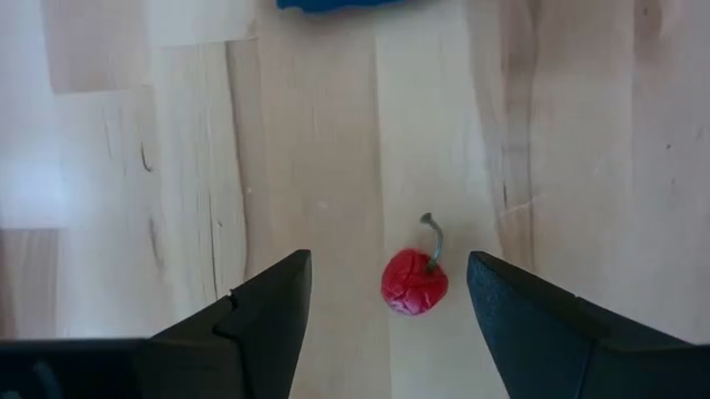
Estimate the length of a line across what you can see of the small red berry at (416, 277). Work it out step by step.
Actual span ≈ 3.2 cm
Edge pixels: (393, 310), (443, 241)
Span in pixels = √((443 - 393)² + (310 - 241)²) = 85 px
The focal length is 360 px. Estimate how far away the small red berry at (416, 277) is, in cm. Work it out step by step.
Depth = focal length · actual span / span in pixels = 360 · 3.2 / 85 = 13.6 cm
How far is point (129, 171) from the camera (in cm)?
14.7
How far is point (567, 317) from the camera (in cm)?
6.5
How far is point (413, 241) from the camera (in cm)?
13.6
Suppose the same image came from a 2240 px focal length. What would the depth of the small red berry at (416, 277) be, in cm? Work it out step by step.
Depth = focal length · actual span / span in pixels = 2240 · 3.2 / 85 = 84.3 cm
